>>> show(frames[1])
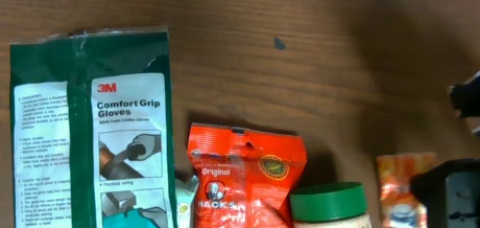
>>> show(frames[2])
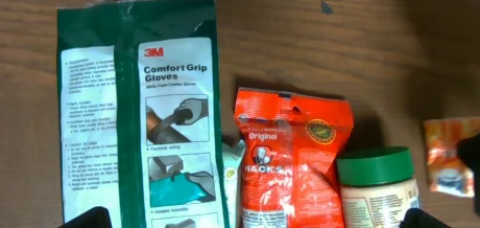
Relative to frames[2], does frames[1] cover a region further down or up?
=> up
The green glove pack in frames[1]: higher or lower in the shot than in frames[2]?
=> lower
